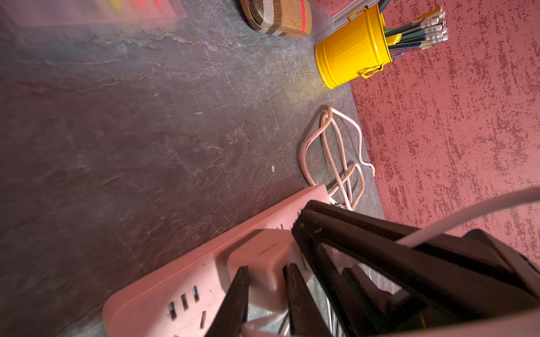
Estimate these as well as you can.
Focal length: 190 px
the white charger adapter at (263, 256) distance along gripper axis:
0.5 cm
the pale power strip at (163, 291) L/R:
left
